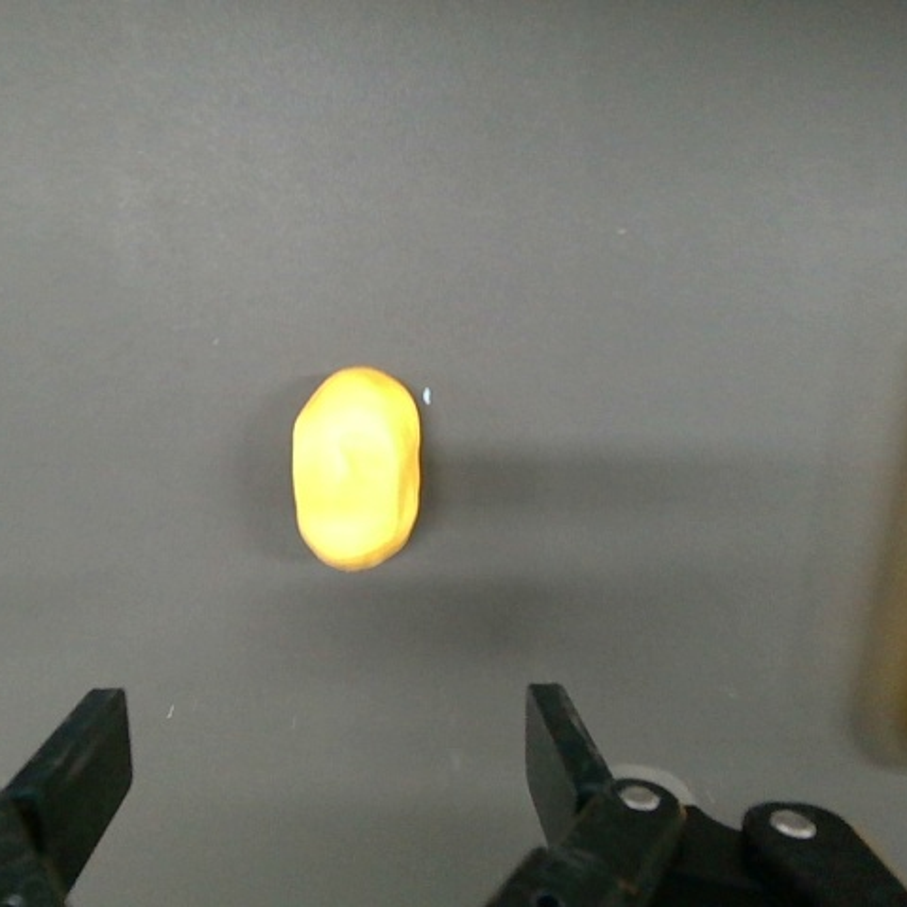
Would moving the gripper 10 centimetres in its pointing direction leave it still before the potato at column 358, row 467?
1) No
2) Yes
2
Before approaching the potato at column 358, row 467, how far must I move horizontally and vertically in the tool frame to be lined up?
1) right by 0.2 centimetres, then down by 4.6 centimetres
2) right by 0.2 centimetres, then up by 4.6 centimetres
2
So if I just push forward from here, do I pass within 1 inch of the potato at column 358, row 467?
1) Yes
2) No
2
